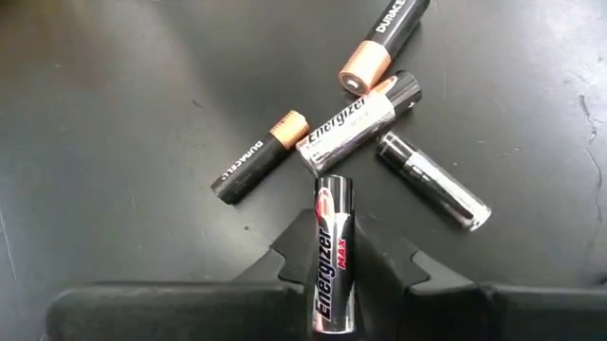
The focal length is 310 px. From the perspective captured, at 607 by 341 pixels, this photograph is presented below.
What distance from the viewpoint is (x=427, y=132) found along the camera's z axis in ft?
0.362

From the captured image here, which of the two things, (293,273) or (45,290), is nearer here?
(293,273)

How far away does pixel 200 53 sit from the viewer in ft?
0.438

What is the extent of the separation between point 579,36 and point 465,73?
1.72 inches

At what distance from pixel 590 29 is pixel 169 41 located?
169 mm

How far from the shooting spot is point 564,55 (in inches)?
4.41

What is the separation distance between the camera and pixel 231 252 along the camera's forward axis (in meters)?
0.108

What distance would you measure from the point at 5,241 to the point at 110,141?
0.056m

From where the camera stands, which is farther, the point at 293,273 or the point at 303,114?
the point at 303,114

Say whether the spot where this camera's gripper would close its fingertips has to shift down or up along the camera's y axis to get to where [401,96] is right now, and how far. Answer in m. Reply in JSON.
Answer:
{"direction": "up", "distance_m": 0.047}

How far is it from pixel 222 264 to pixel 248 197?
0.025m

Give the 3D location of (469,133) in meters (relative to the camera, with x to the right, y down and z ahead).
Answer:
(0.058, -0.015, 0.109)

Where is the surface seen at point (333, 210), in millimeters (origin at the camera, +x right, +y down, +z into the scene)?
(8, 11, 96)

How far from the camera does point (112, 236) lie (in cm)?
11.6

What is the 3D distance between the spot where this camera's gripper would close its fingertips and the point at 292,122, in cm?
4.1

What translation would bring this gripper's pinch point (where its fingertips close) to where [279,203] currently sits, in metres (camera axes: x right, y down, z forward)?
(-0.020, -0.009, 0.002)

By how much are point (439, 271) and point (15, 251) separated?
0.153 meters

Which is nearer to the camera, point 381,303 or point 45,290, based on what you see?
point 381,303

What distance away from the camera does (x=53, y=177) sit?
12.6 centimetres

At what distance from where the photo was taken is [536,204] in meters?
0.100

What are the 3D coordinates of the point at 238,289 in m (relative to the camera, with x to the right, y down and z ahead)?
(-0.008, 0.014, 0.036)

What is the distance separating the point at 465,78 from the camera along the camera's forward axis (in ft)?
0.376

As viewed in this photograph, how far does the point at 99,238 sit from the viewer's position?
4.58 inches

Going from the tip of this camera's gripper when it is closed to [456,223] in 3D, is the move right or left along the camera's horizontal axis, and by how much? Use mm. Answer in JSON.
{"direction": "right", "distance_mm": 40}

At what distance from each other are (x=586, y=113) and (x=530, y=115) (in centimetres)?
1.8
